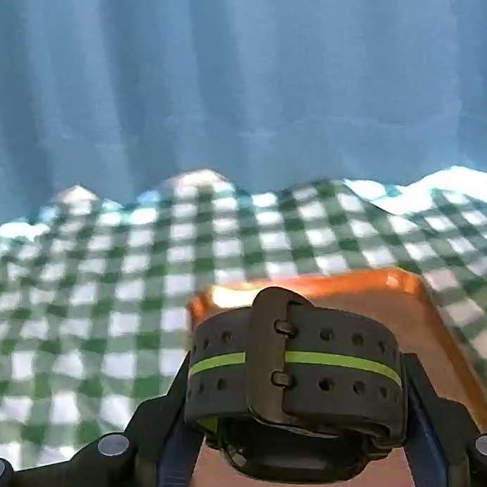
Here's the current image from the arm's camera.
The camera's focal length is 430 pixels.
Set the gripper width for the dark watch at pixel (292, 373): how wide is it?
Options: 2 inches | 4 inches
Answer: 2 inches
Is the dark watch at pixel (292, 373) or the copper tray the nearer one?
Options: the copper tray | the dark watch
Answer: the dark watch
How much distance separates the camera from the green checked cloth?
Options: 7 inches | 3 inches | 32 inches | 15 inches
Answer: 15 inches
